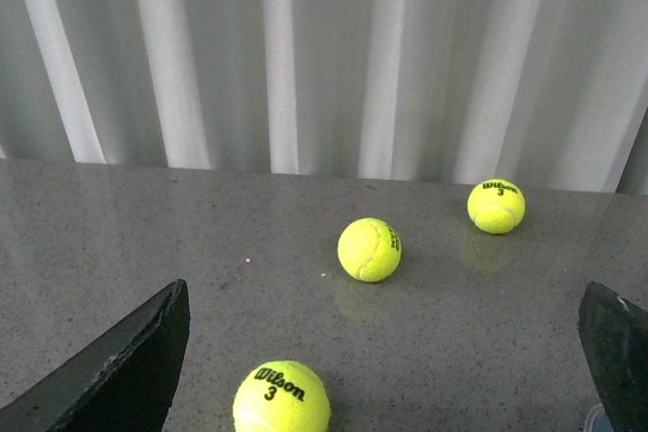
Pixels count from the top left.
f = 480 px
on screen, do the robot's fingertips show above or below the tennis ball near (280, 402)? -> above
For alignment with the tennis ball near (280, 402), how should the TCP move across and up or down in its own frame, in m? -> 0.046 m left, 0.205 m down
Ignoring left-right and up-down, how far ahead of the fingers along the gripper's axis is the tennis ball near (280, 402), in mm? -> 130 mm
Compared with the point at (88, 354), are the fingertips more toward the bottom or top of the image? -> top
